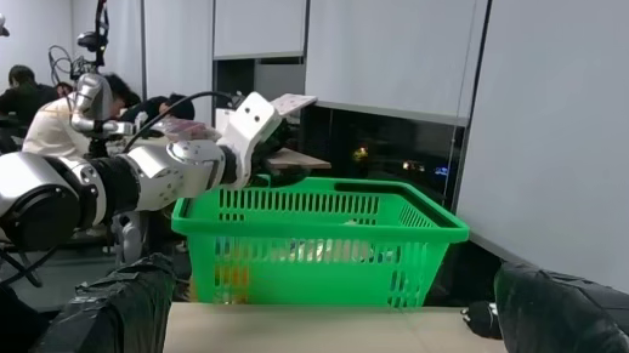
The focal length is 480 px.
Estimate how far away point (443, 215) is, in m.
0.677
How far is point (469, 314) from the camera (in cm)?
60.5
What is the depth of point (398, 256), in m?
0.640
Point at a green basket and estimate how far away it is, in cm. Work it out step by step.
Position in the image: (353, 251)
Edge pixels: (188, 238), (446, 245)
Size in the image = √((446 − 188)² + (245 − 238)²) = 258 px
Real size ≈ 34.1 cm
Distance from the camera = focal length × real size ÷ size in the image = 480 × 34.1 ÷ 258 = 63.4 cm
